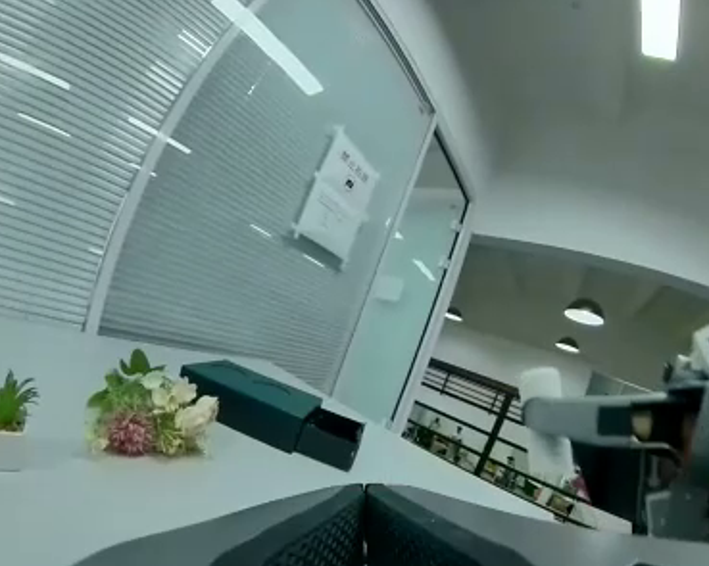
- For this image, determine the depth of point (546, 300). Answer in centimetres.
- I'd say 422 centimetres.
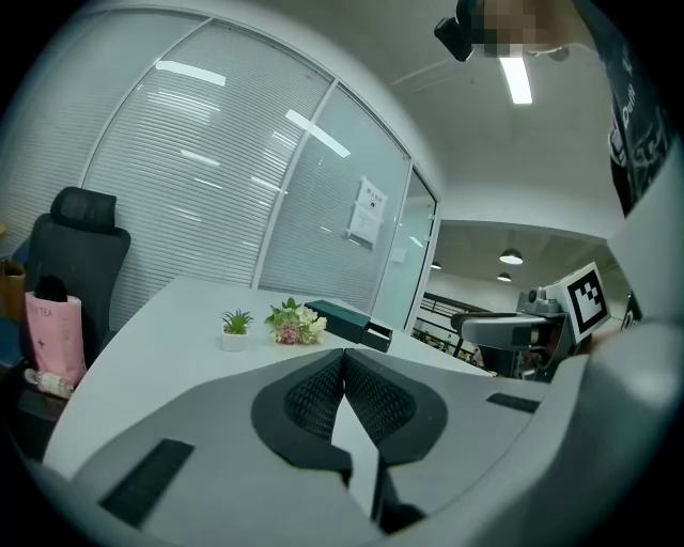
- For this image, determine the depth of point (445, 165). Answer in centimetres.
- I'd say 213 centimetres.
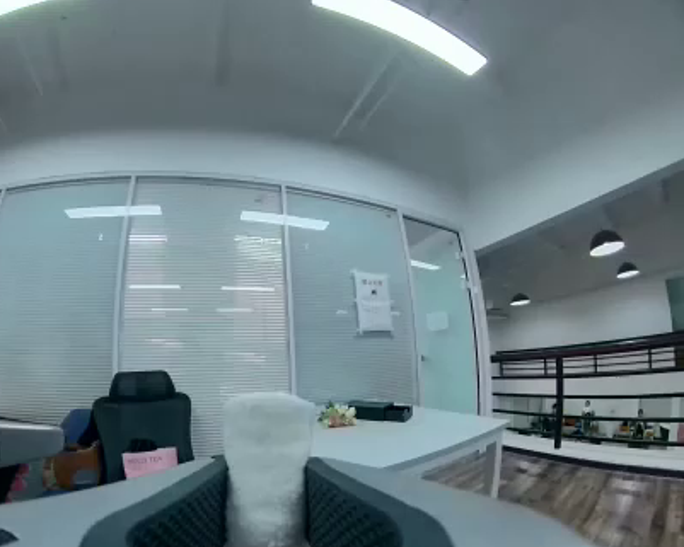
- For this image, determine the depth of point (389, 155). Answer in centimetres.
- I'd say 286 centimetres.
